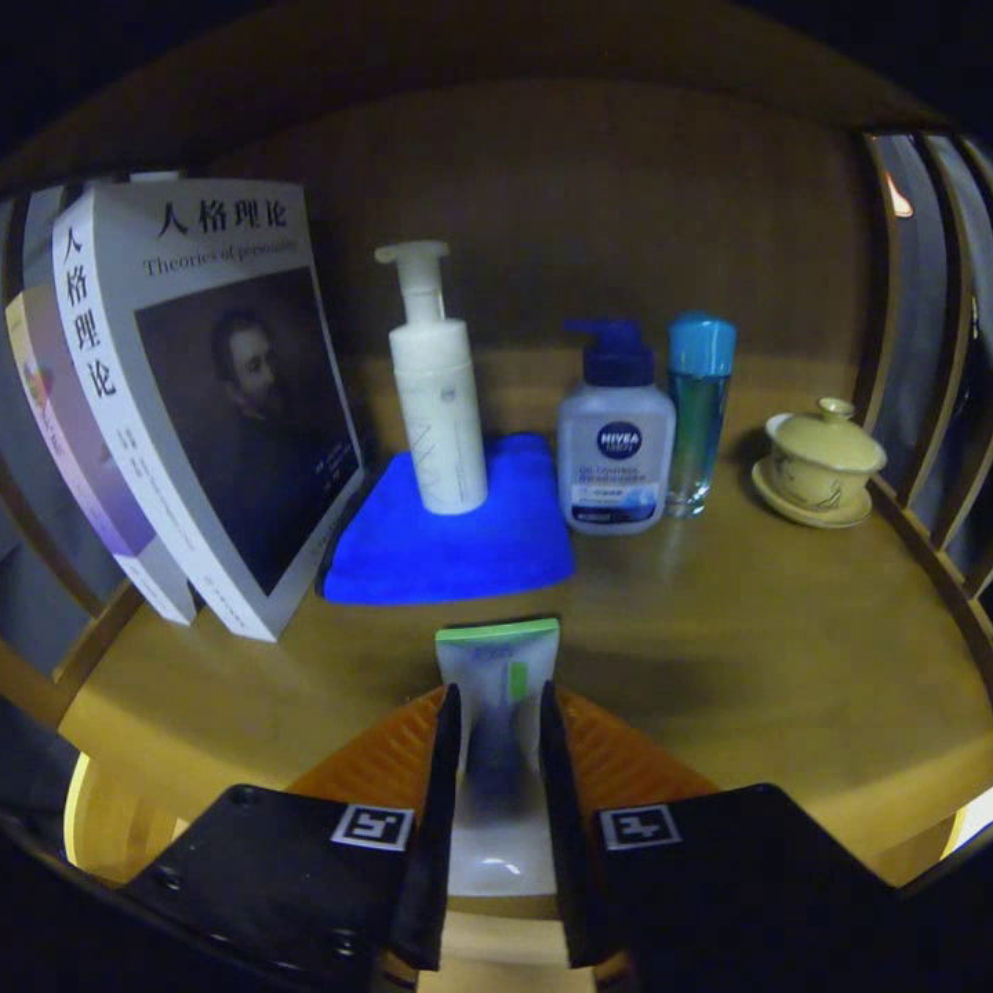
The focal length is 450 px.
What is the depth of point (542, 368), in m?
0.316
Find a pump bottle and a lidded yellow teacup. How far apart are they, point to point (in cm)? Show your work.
Pump bottle: pixel (436, 379), depth ≈ 22.2 cm
Lidded yellow teacup: pixel (819, 462), depth ≈ 21.7 cm
Difference across the image ≈ 22.3 cm
Depth difference = 22.2 - 21.7 = 0.5 cm
Distance = √(difference across the image² + depth difference²) = √(22.3² + 0.5²) = 22.3 cm
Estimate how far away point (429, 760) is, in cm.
9.5
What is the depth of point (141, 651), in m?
0.201
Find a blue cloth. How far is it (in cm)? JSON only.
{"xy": [457, 545], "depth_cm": 23.6}
